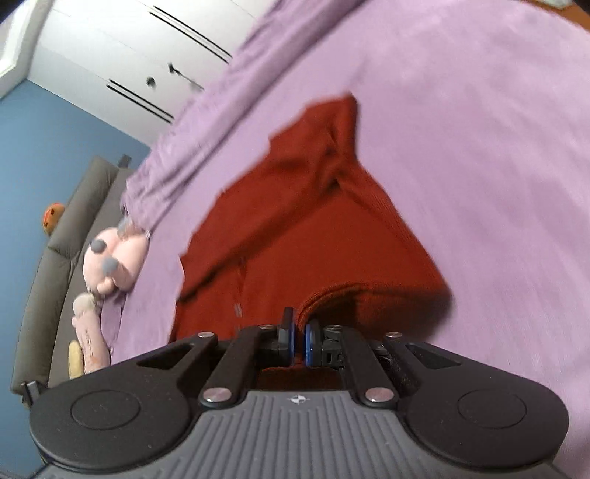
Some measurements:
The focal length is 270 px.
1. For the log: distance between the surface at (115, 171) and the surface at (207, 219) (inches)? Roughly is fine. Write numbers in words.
seventy-two inches
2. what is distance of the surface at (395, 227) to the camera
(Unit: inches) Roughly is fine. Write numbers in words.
nine inches
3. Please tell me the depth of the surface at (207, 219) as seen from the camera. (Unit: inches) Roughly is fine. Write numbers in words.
twenty-three inches
